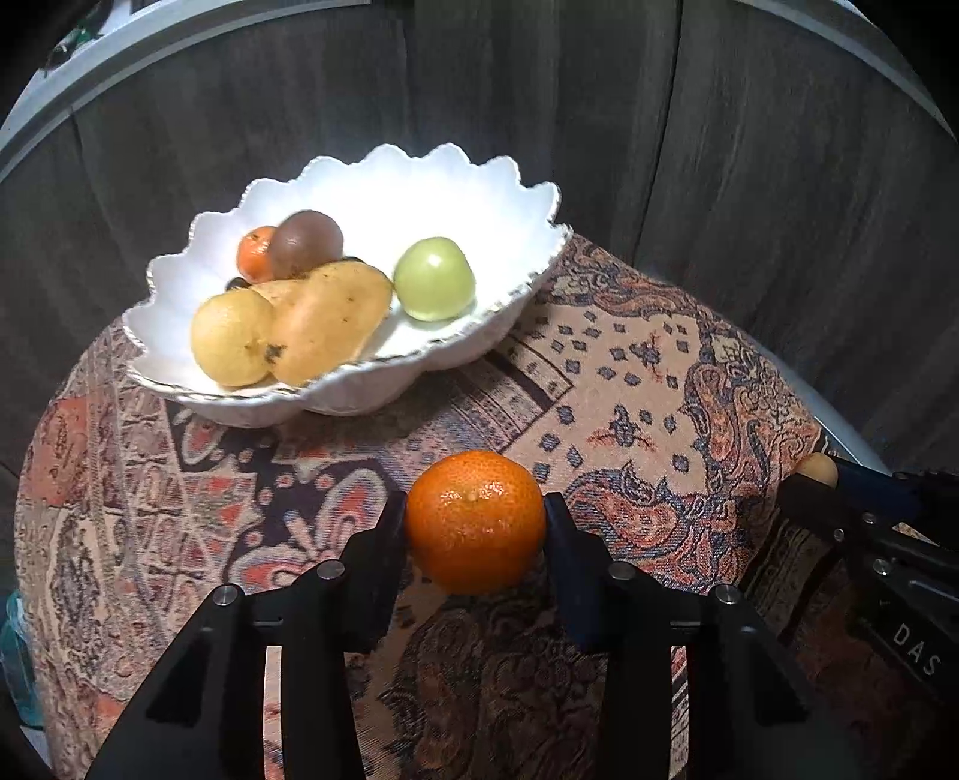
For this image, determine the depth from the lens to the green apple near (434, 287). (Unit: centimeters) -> 18.3
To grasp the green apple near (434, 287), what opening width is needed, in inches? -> 1.7
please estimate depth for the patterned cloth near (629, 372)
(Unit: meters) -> 0.194
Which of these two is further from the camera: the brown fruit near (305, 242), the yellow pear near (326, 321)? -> brown fruit
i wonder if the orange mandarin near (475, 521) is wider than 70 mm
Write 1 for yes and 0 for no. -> 0
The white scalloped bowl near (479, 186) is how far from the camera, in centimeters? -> 24.3
